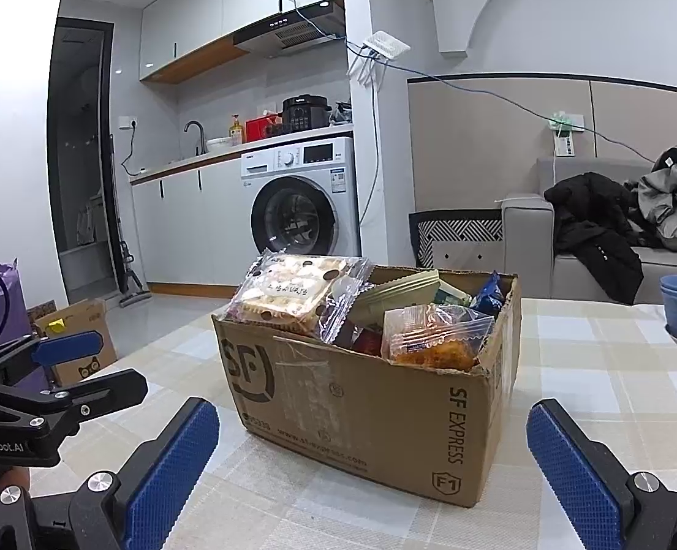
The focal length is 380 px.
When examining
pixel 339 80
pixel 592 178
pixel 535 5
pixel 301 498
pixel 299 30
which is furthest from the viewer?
pixel 339 80

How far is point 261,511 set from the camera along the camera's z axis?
0.230 meters

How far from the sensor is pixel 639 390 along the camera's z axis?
11.35 inches

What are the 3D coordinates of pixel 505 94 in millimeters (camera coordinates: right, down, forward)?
(1012, -1153, 1994)

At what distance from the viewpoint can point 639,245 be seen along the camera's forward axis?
54.65 inches

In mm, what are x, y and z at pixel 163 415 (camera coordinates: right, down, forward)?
(-196, 150, 361)

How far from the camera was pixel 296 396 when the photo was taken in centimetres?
26.6

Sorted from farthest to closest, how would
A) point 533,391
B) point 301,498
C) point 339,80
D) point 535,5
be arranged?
1. point 339,80
2. point 535,5
3. point 533,391
4. point 301,498

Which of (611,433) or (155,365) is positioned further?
(155,365)

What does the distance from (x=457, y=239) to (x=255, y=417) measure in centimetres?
232.8

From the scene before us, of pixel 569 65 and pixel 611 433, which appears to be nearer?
pixel 611 433

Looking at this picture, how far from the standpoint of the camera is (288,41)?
2.299 metres

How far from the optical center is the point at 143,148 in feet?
9.440

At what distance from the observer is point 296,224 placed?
7.673 ft

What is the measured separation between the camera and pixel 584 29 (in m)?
1.581

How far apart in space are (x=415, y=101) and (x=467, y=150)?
1.580 ft

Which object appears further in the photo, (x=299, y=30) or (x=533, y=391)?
(x=299, y=30)

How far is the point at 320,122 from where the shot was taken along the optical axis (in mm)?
2305

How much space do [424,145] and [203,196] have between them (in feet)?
5.202

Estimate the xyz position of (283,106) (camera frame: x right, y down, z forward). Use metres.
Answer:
(-0.392, -1.159, 2.394)

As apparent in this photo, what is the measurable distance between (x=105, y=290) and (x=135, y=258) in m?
0.527

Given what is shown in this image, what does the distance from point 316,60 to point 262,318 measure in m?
2.742

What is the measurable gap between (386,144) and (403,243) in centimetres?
66.6
